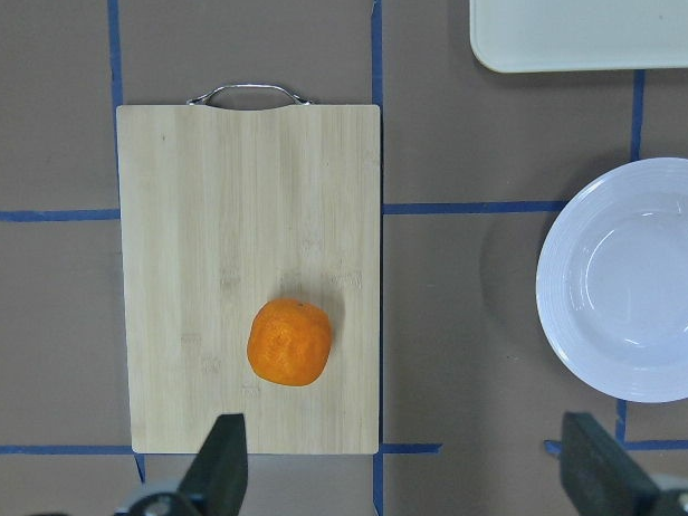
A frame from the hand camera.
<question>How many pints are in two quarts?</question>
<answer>Four pints</answer>
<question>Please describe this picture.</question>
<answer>A robot gripper's view looks down on a brownish-grey surface marked with blue tape, where an orange fruit sits on a wooden board near some white dishware.</answer>
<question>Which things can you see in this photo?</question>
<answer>There is an orange fruit, a wooden cutting board with a metal handle, a round white dish, part of a white tray, blue tape lines and two dark gripper fingers.</answer>
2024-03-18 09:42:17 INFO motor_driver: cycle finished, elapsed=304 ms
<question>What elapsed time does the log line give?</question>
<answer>The elapsed time is 304 ms.</answer>
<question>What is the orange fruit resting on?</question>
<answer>The wooden cutting board</answer>
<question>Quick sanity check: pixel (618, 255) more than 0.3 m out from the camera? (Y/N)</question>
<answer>Y</answer>
